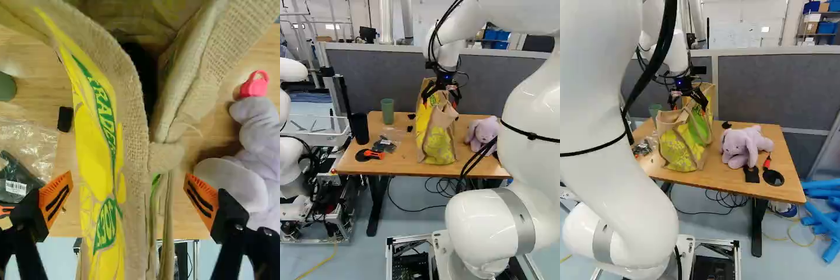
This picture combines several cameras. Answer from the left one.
Would the spot at pixel <211, 265> be farther from the viewpoint than the plastic packet at pixel <23, 154>? Write 1 for yes and 0 for no. -> 1
So how far is the spot at pixel <212, 130> from the plastic packet at pixel <23, 154>, in inches? -> about 19.9 inches
What's the camera depth reading for the spot at pixel <212, 130>, in inches? -> about 15.3 inches
which of the spot at pixel <58, 248> and the spot at pixel <25, 54> does the camera see from farther away -> the spot at pixel <58, 248>
please estimate depth for the spot at pixel <254, 84>
Use inches. -> about 14.1 inches
What distance is the spot at pixel <86, 191> from the camera at, in inches? -> about 11.2 inches
Estimate how far from the lens the spot at pixel <254, 54> is. Use inches. -> about 14.6 inches
